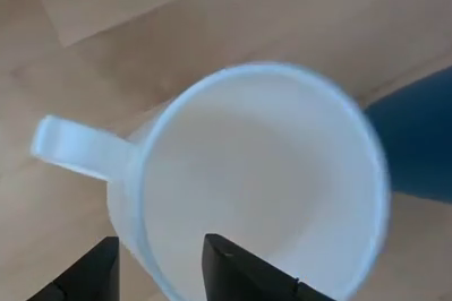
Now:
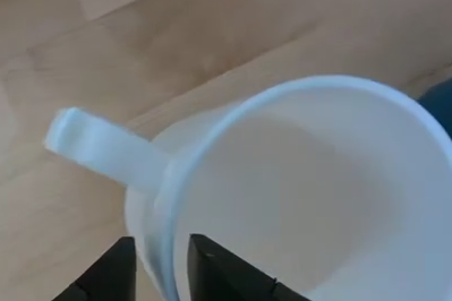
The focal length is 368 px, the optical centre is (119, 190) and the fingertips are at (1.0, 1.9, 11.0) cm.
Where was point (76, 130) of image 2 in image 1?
[53, 134]
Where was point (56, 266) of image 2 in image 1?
[39, 262]
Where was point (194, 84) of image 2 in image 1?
[157, 101]
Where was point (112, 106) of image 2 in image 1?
[85, 119]
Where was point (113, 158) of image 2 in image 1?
[86, 154]
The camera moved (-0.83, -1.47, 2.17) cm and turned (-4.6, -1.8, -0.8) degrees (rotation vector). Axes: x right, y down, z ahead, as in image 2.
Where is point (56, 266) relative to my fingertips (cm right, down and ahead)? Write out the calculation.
Same point in image 1: (39, 262)
Lens distortion: small
With the camera's turn undone = (39, 262) rotated by (4.6, 1.8, 0.8) degrees = (51, 230)
Disparity in y = 230 - 266 = -36 px
Pixels from centre = 230 - 190 = 40 px
Depth = (focal length · move down - pixels from centre · move ahead) / disparity = (368 · (-1.47) - 40 · 2.17) / (-36) = (-540.96 - 86.8) / (-36) = -627.76 / (-36) = 17.4 cm
Right of the camera = (x - centre x) · depth / focal length = (56 - 119) · 17.4 / 368 = -3.0 cm
Down from the camera = (y - centre y) · depth / focal length = (266 - 190) · 17.4 / 368 = 3.6 cm
From the fingertips = (right, down, depth) - fingertips = (-3.0, 3.6, 17.4) - (1.0, 1.9, 11.0) = (-4.0, 1.7, 6.4) cm
Between the fingers? no
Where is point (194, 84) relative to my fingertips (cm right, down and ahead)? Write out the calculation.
Same point in image 1: (157, 101)
Lens distortion: small
With the camera's turn undone = (157, 101) rotated by (4.6, 1.8, 0.8) degrees = (171, 69)
Disparity in x = 171 - 194 = -23 px
Pixels from centre = 171 - 119 = 52 px
Depth = (focal length · move right - pixels from centre · move ahead) / disparity = (368 · (-0.83) - 52 · 2.17) / (-23) = (-305.44 - 112.84) / (-23) = -418.28 / (-23) = 18.2 cm
Right of the camera = (x - centre x) · depth / focal length = (194 - 119) · 18.2 / 368 = 3.7 cm
Down from the camera = (y - centre y) · depth / focal length = (84 - 190) · 18.2 / 368 = -5.2 cm
From the fingertips = (right, down, depth) - fingertips = (3.7, -5.2, 18.2) - (1.0, 1.9, 11.0) = (2.7, -7.1, 7.2) cm
Between the fingers? no
